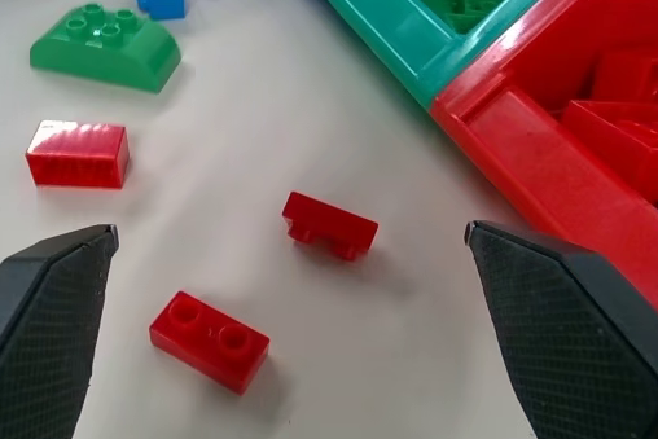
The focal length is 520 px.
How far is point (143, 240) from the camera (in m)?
0.174
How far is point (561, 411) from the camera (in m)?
0.073
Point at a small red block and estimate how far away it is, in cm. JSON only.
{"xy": [314, 222], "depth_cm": 17.0}
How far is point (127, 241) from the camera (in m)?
0.173
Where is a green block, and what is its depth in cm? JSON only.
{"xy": [118, 47], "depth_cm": 22.0}
